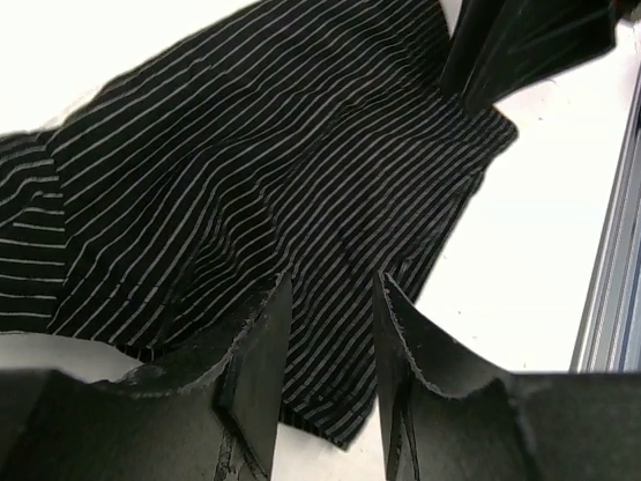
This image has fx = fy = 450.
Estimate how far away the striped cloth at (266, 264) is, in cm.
19.8
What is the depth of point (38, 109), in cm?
15.2
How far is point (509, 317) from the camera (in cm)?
30.9
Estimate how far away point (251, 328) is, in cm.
9.5
